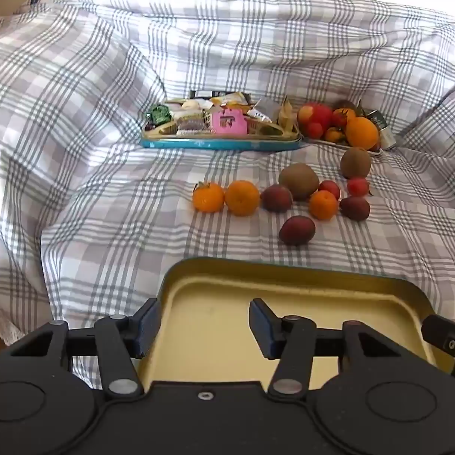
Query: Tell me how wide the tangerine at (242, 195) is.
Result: 1.8 inches
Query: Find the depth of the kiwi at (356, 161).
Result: 15.7 inches
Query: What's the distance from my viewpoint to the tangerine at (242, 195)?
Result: 13.6 inches
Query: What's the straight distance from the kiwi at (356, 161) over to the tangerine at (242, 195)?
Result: 8.7 inches
